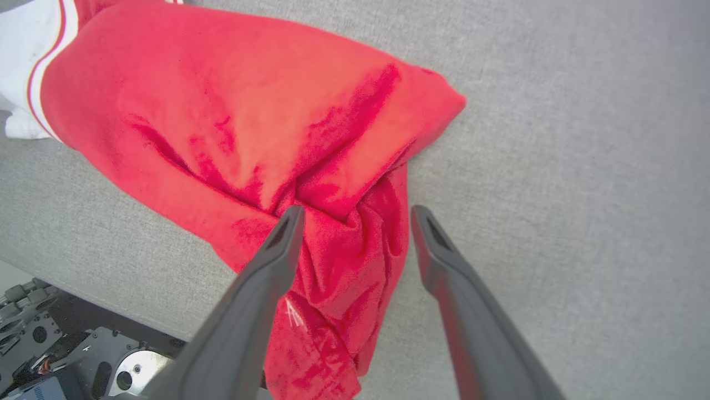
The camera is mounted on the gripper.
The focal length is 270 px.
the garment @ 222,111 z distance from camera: 0.153 m
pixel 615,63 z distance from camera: 0.208 m
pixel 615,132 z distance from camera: 0.201 m
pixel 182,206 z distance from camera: 0.164 m
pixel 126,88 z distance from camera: 0.159 m
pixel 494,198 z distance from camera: 0.193 m
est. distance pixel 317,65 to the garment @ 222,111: 0.060 m
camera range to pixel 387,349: 0.194 m
